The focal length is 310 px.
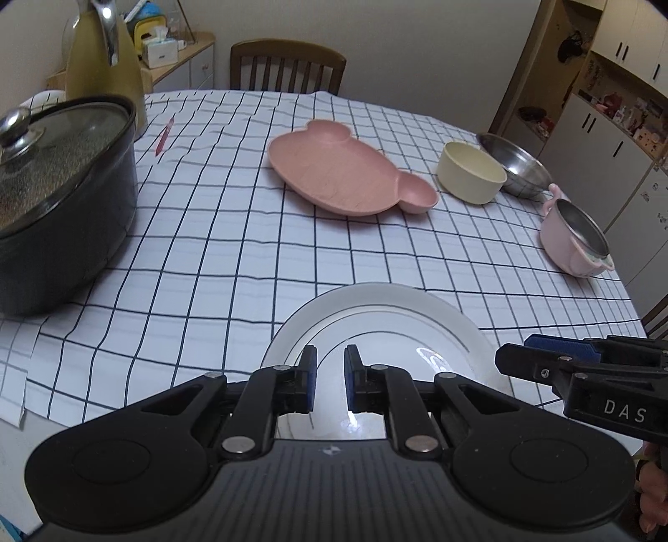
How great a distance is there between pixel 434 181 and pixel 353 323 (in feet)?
1.039

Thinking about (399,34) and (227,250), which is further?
(399,34)

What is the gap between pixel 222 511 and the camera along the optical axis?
39mm

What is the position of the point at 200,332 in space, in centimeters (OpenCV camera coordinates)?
(-11.0, 4.6, 24.6)

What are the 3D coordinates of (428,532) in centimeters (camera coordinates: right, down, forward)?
(1.5, 4.0, 3.5)

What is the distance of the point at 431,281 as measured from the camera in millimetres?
329

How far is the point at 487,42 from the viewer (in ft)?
3.009

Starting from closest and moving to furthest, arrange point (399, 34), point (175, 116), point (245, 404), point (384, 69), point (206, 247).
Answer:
point (245, 404) → point (206, 247) → point (175, 116) → point (399, 34) → point (384, 69)

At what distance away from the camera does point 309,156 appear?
422 mm

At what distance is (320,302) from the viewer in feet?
0.810

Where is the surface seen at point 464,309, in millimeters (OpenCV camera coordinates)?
(143, 34, 313)

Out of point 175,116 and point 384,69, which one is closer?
point 175,116

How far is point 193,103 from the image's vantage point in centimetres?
50.3

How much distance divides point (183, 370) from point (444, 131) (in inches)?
26.81

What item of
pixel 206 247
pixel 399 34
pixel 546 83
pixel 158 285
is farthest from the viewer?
pixel 546 83

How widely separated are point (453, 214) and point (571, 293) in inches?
8.93

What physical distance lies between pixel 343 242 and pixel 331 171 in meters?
0.133

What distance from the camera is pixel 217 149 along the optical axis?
41.5 centimetres

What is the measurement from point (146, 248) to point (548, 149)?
2920mm

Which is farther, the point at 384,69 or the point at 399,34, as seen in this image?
the point at 384,69

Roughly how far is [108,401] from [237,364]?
11.6 cm

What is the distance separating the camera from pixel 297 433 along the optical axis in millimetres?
199

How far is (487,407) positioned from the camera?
0.078 meters
